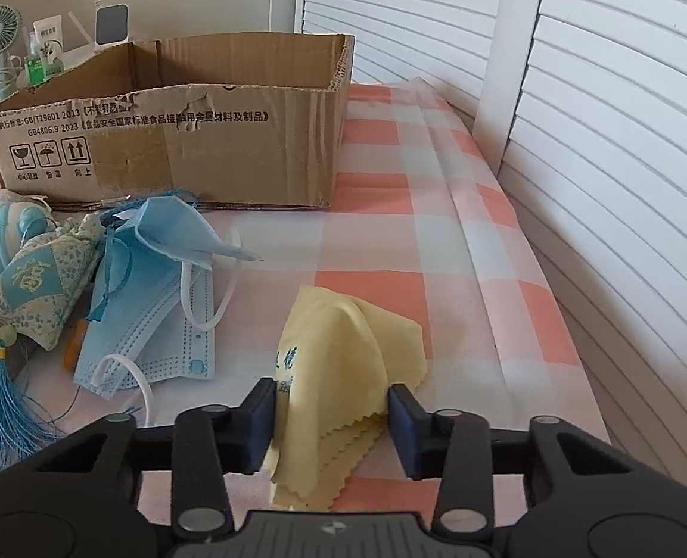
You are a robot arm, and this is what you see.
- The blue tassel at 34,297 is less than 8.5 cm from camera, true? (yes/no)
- no
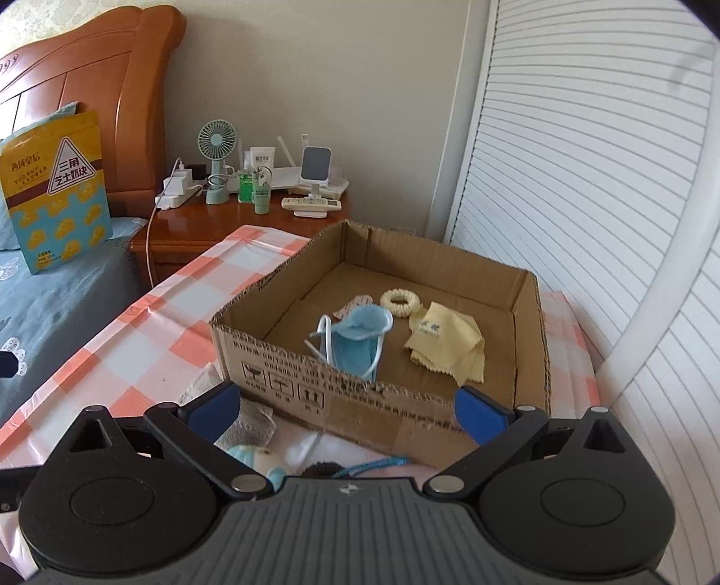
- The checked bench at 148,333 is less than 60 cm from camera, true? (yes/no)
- yes
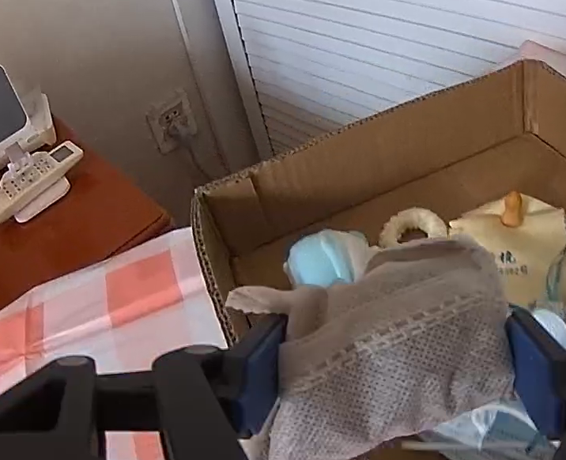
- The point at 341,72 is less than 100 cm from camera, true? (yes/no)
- yes
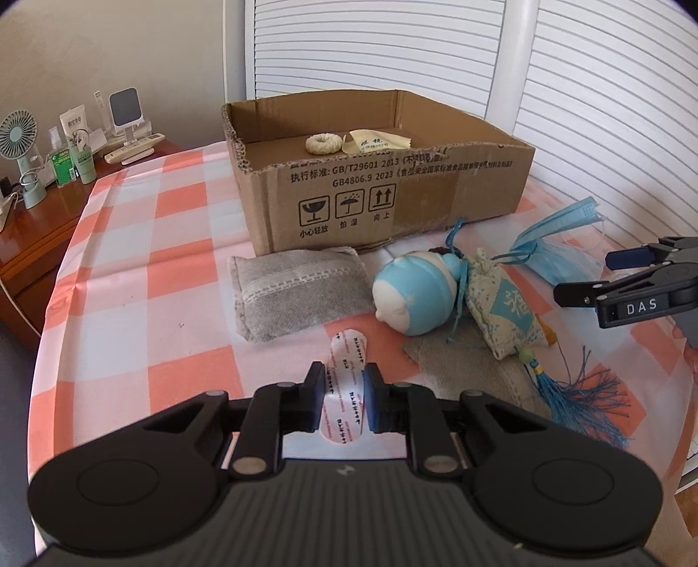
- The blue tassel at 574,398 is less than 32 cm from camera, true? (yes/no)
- yes
